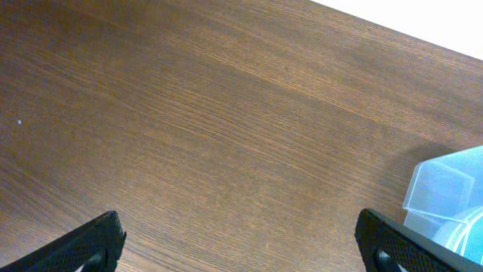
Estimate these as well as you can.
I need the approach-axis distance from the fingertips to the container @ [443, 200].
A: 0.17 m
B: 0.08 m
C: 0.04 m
A

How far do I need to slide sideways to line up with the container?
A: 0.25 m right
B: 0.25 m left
A

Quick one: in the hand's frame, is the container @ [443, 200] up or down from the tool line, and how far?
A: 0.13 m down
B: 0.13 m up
A

